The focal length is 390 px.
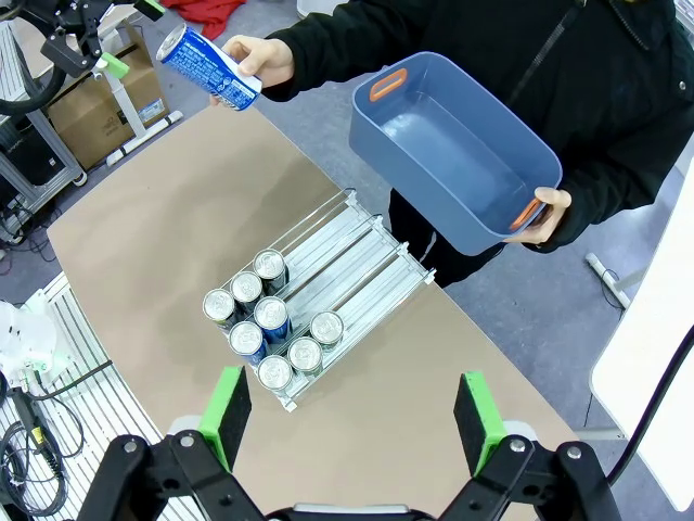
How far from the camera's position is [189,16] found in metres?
2.178

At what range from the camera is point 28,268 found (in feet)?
5.139

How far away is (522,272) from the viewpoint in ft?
5.938

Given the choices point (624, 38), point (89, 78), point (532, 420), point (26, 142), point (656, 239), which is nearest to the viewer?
point (624, 38)

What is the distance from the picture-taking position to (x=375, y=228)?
79.2 cm

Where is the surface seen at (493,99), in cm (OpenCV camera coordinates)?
(22.1, -25.4, 51.0)

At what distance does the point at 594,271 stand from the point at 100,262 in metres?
2.209

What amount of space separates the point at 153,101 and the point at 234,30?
867 mm

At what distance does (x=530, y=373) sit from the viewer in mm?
1645

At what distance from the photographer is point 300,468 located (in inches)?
24.89

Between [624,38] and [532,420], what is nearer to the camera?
[624,38]

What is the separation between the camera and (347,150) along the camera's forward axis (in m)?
1.940

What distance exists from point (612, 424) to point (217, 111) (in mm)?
2156

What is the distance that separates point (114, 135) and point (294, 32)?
67.14 inches

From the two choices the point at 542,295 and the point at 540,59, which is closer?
the point at 540,59

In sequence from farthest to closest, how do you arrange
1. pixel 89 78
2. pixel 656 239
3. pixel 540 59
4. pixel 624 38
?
1. pixel 656 239
2. pixel 89 78
3. pixel 540 59
4. pixel 624 38

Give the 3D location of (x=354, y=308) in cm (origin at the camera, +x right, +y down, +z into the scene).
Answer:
(1.8, 7.1, 73.4)

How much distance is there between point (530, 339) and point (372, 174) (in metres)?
1.121

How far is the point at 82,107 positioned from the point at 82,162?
32.3cm

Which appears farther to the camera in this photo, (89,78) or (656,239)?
(656,239)

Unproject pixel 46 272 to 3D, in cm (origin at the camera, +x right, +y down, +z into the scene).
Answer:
(-151.7, 0.9, 157.4)

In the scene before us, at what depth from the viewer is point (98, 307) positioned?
69.7 centimetres

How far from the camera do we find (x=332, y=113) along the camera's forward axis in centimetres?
200.3
